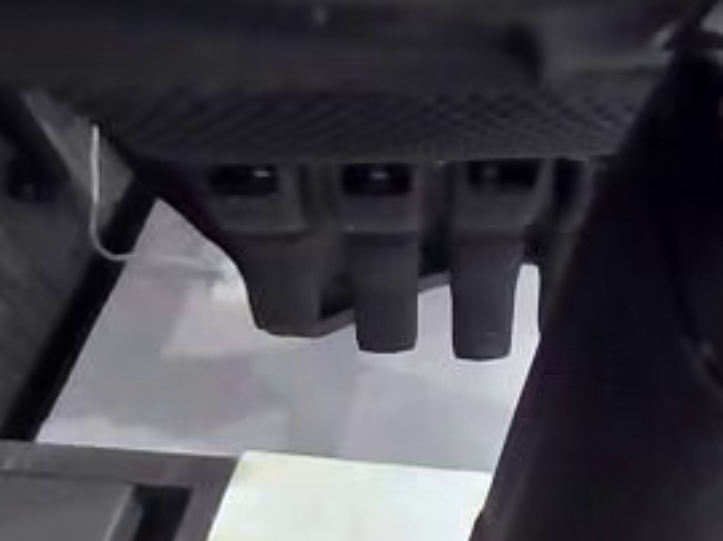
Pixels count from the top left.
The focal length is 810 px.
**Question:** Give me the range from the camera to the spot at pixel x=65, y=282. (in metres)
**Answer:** 1.197 metres

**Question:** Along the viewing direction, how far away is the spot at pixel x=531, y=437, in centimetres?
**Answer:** 6.5 centimetres

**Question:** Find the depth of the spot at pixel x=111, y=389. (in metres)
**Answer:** 1.046 metres

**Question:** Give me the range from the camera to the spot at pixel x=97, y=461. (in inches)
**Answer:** 14.3 inches

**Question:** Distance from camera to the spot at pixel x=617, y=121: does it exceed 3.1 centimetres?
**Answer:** yep

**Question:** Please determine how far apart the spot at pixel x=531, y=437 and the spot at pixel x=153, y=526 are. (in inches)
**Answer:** 11.7 inches

